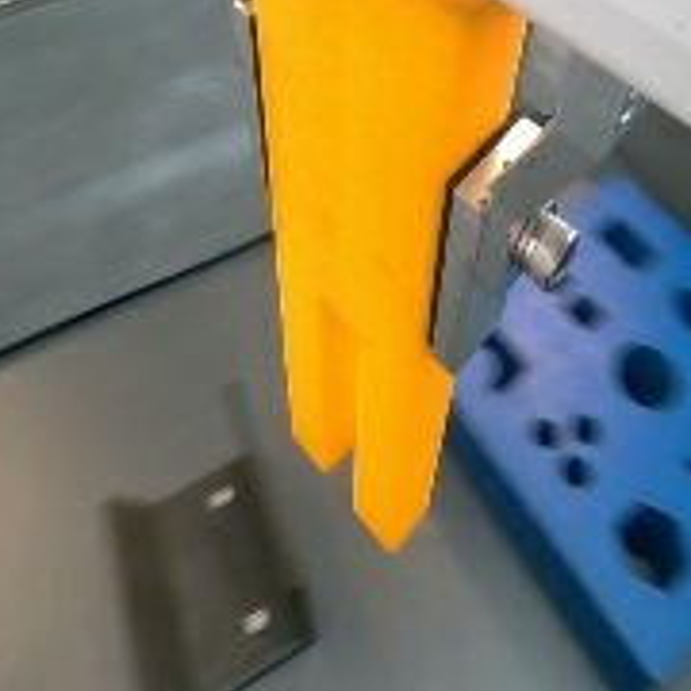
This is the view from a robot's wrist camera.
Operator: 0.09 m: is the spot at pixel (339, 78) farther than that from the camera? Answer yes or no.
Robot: Yes.
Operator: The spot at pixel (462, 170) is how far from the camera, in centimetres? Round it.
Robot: 12
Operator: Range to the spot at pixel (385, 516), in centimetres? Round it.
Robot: 21
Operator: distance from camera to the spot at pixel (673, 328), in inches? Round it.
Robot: 17
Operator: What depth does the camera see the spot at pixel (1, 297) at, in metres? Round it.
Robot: 0.51
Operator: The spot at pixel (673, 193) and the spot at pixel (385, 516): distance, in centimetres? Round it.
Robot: 46
